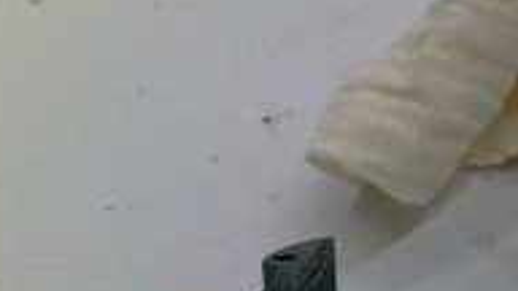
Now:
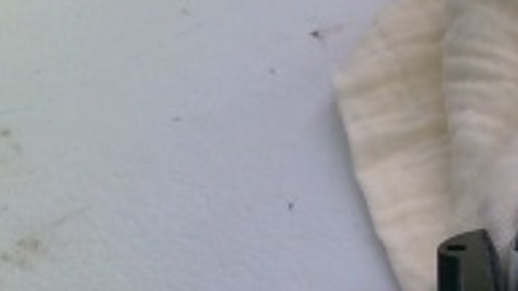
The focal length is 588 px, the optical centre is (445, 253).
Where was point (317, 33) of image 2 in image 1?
[267, 119]
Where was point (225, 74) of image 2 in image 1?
[167, 160]
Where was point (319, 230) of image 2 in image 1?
out of view
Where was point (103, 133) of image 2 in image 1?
[32, 221]
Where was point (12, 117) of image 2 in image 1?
out of view
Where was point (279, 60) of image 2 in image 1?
[224, 147]
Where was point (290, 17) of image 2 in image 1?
[243, 101]
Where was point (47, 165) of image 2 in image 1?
out of view
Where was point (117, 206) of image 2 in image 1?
out of view
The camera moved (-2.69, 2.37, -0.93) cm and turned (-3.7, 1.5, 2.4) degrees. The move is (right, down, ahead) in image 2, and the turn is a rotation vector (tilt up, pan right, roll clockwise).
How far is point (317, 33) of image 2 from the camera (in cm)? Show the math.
Same point in image 1: (267, 119)
Lens distortion: small
Without the rotation = (267, 119) rotated by (3.7, -1.5, -2.4) degrees = (240, 85)
Disparity in x = 240 - 317 = -77 px
Pixels from centre = 240 - 445 = -205 px
Depth = (focal length * move right - pixels from centre * move ahead) / disparity = (588 * (-2.69) - (-205) * (-0.93)) / (-77) = (-1581.72 - 190.65) / (-77) = -1772.37 / (-77) = 23.0 cm
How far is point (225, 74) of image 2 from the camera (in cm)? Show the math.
Same point in image 1: (167, 160)
Lens distortion: small
Without the rotation = (167, 160) rotated by (3.7, -1.5, -2.4) degrees = (140, 132)
Disparity in x = 140 - 225 = -85 px
Pixels from centre = 140 - 445 = -305 px
Depth = (focal length * move right - pixels from centre * move ahead) / disparity = (588 * (-2.69) - (-305) * (-0.93)) / (-85) = (-1581.72 - 283.65) / (-85) = -1865.37 / (-85) = 21.9 cm
